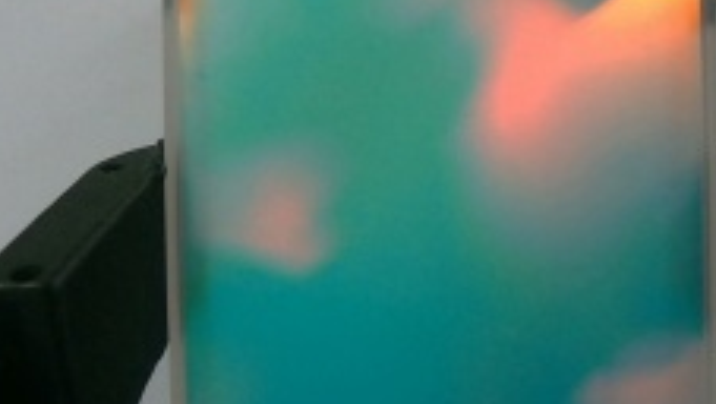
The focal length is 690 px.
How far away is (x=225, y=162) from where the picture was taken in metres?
0.08

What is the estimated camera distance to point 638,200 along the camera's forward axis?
0.08 metres

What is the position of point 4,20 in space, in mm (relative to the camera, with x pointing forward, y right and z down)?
(282, -147, -76)

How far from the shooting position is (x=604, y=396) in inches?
3.21

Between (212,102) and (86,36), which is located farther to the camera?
(86,36)

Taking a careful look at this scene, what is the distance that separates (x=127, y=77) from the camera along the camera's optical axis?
26.2cm

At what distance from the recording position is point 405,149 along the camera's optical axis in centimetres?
7.6

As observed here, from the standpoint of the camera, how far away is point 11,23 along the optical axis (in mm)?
282

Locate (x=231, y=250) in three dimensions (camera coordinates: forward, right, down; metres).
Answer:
(0.078, -0.014, 0.005)

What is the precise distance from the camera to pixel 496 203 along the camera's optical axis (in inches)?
3.01

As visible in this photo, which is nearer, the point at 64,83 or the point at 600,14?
the point at 600,14

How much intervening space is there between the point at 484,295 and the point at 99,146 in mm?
201

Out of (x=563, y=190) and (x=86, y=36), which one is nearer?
(x=563, y=190)

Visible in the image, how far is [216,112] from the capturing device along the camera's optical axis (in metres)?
0.08

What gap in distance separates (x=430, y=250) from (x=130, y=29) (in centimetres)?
23.5

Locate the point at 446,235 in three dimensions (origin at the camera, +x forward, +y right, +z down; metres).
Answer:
(0.077, 0.010, 0.004)

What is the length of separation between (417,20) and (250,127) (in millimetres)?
22

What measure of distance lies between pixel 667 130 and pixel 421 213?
0.097ft

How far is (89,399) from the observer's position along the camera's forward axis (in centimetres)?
7.3
